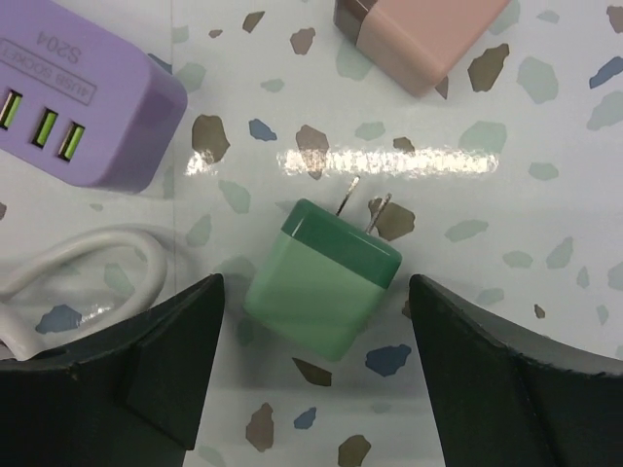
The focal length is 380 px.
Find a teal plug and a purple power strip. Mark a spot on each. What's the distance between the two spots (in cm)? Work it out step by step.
Teal plug: pixel (327, 272), depth ≈ 12.9 cm
Purple power strip: pixel (91, 114), depth ≈ 11.9 cm
Difference across the image ≈ 9.0 cm
Depth difference = 12.9 − 11.9 = 1.0 cm
Straight-line distance = √(difference across the image² + depth difference²) = √(9.0² + 1.0²) = 9.1 cm
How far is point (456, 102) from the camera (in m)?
0.147
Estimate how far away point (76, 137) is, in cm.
12.1
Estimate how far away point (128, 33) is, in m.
0.146
